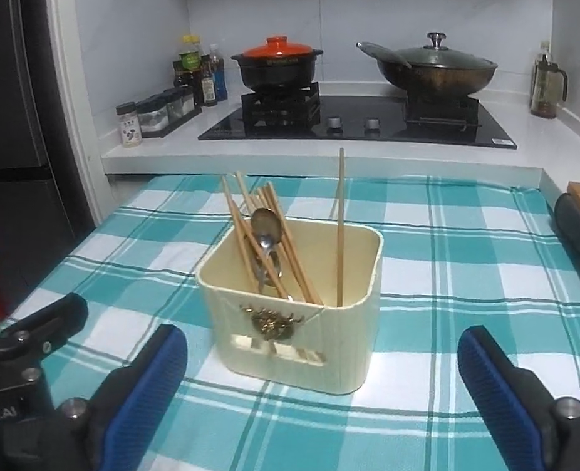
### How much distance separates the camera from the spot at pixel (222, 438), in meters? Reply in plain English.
Measured from the camera, the spot at pixel (222, 438) is 0.327 m away.

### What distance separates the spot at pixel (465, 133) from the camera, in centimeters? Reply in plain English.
From the lens, the spot at pixel (465, 133) is about 80.6 cm away.

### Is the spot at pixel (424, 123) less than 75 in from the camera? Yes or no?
Yes

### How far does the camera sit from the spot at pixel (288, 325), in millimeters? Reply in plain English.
From the lens, the spot at pixel (288, 325) is about 322 mm away.

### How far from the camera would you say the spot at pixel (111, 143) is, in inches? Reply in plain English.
The spot at pixel (111, 143) lies at roughly 36.4 in from the camera.

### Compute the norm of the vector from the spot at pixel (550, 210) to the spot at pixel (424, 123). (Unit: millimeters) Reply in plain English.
In the real scene, the spot at pixel (550, 210) and the spot at pixel (424, 123) are separated by 392 mm, point to point.

